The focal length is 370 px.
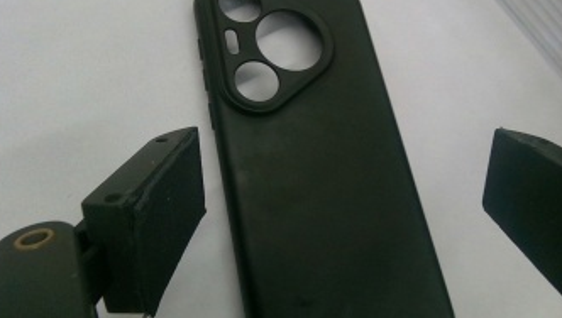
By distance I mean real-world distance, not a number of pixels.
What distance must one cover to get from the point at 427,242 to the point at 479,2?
0.496 feet

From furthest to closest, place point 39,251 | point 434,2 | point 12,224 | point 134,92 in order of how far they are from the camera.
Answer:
point 434,2, point 134,92, point 12,224, point 39,251

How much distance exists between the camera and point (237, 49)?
15.1 cm

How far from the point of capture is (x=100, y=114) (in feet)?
0.454

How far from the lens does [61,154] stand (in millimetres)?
132

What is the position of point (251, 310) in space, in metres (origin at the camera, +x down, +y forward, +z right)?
(0.050, 0.125, -0.010)

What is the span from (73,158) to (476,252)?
6.56 inches

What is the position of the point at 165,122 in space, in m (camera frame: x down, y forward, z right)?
(-0.014, 0.143, -0.044)

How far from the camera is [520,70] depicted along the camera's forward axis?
0.648 ft

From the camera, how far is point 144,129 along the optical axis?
0.141 meters

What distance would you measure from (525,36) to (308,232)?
183 mm

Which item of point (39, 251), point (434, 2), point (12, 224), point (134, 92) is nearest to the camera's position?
point (39, 251)

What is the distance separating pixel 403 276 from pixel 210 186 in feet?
0.263

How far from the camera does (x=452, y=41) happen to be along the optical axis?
191 mm

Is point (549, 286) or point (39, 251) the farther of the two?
point (549, 286)

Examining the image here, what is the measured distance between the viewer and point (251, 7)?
0.159 meters

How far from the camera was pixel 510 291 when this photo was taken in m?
0.158

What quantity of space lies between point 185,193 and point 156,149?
0.041 ft

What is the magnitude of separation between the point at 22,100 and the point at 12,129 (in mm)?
11

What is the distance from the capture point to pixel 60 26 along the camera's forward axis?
14.4 cm

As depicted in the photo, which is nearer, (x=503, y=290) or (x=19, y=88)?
(x=19, y=88)

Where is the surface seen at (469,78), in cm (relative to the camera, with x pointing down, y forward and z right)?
(-4.3, 18.7, 10.0)

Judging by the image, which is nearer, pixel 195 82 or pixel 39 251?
pixel 39 251
